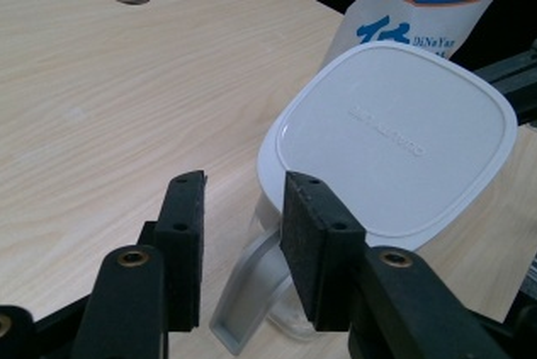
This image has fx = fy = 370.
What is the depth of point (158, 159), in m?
0.295
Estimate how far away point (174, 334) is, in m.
0.209
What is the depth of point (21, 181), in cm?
26.1
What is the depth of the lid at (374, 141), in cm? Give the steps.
Physical span ~ 8.4 cm
Opposite edges: (292, 100), (478, 193)
Span in pixels = sqrt((478 - 292)**2 + (193 - 100)**2) = 208 px
Depth = focal length * physical span / span in pixels = 370 * 8.4 / 208 = 14.9 cm
